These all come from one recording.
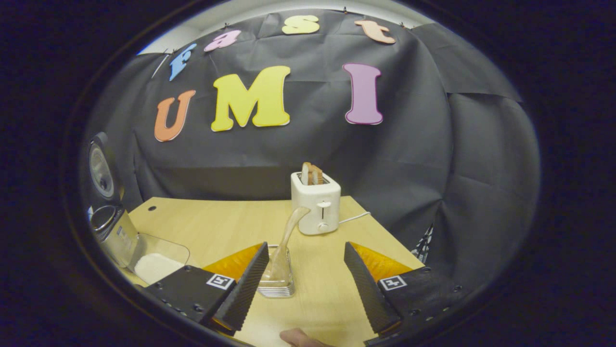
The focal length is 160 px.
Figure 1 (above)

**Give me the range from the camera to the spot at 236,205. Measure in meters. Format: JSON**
{"value_m": 0.635}

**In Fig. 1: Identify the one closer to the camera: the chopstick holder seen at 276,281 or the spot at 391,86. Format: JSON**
{"value": "chopstick holder seen at 276,281"}

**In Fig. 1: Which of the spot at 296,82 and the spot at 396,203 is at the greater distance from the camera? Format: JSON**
{"value": "spot at 396,203"}

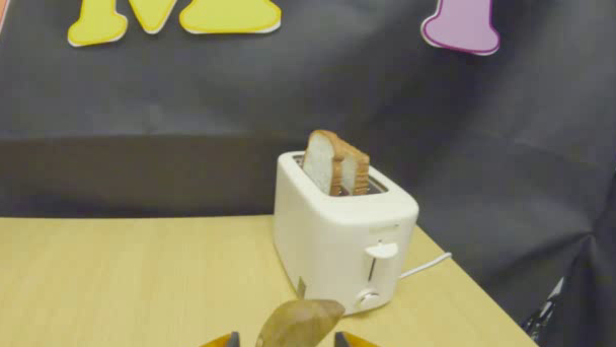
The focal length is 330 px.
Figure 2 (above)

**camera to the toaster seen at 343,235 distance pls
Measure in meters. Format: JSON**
{"value_m": 0.317}

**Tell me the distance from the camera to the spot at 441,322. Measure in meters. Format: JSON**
{"value_m": 0.374}

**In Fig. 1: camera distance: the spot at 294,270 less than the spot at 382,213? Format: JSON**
{"value": true}

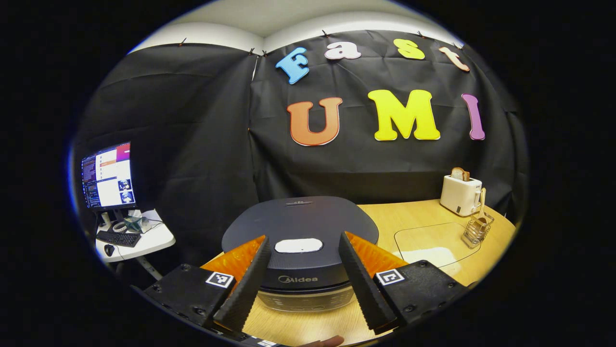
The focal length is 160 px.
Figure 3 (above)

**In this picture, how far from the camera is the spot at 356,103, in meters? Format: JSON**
{"value_m": 0.599}

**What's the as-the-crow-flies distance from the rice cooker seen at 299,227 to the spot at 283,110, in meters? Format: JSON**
{"value_m": 0.739}

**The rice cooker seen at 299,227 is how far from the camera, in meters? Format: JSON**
{"value_m": 0.197}

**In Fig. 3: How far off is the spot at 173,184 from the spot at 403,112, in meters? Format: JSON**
{"value_m": 1.157}

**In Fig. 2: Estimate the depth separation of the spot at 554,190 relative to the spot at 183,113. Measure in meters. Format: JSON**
{"value_m": 0.078}

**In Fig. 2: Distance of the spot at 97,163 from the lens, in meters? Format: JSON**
{"value_m": 0.487}

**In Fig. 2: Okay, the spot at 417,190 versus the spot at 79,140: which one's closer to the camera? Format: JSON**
{"value": "spot at 79,140"}

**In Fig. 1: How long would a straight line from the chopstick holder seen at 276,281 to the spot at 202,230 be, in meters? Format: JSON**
{"value_m": 0.387}

